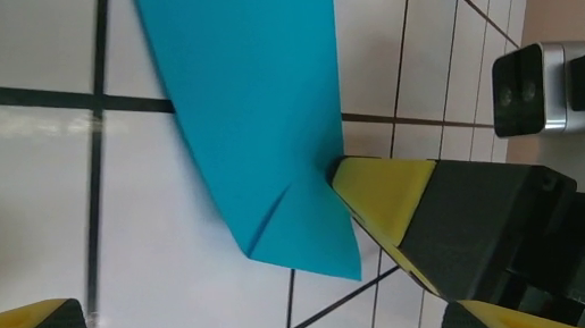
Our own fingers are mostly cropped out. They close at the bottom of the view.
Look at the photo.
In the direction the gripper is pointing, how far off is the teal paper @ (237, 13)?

0.087 m more.

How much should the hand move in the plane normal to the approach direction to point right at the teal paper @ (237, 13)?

Shift 0.008 m left and 0.049 m up.

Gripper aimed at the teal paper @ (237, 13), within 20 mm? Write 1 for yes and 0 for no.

0

